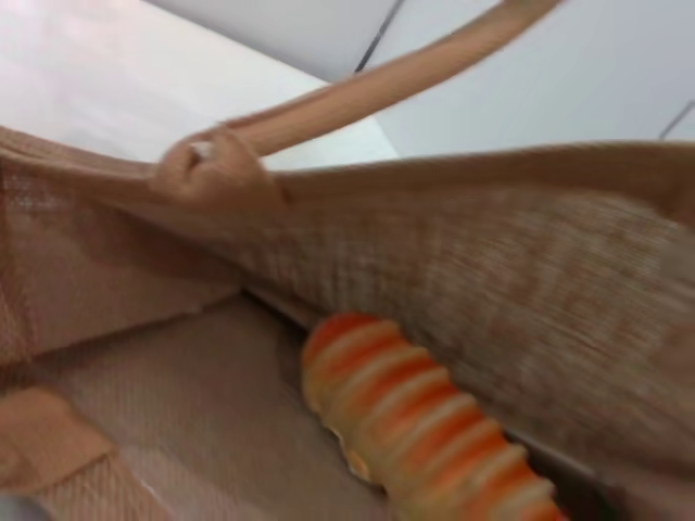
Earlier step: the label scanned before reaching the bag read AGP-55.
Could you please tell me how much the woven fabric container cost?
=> I can't tell its price from the photo.
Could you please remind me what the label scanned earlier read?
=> It read AGP-55.
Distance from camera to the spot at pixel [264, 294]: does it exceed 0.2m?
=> Yes.
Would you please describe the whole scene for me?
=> The view looks down into a brown woven fabric bag or basket, with a brown strap knotted at its rim. Inside lies a ridged, bread-like item with orange and cream stripes. Pale surfaces with thin dark lines are visible beyond the rim.
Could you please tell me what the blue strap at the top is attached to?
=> The strap is brown, not blue; it's attached to the fabric rim.
